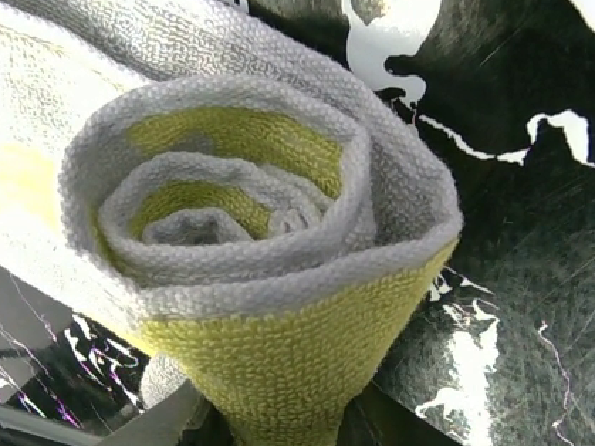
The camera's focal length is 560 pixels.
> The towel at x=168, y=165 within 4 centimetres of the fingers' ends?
no
